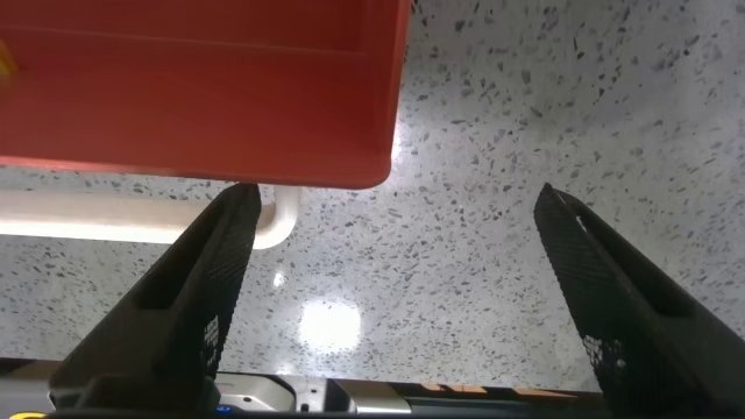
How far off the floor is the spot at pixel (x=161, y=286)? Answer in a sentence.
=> Its height is 7.8 centimetres.
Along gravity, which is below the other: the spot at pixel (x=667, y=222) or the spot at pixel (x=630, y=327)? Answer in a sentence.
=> It's the spot at pixel (x=667, y=222).
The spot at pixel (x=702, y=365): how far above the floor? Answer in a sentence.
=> Its height is 9.6 centimetres.
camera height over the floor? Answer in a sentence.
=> The camera is at 12.9 centimetres.
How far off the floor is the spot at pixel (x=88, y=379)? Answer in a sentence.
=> It's 10.0 centimetres up.
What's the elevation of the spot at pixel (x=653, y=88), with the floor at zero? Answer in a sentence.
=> It's 0.0 centimetres up.
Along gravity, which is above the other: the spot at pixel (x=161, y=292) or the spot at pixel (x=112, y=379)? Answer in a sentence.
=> The spot at pixel (x=112, y=379) is higher.
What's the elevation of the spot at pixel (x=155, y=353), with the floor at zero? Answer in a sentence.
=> Its height is 9.5 centimetres.
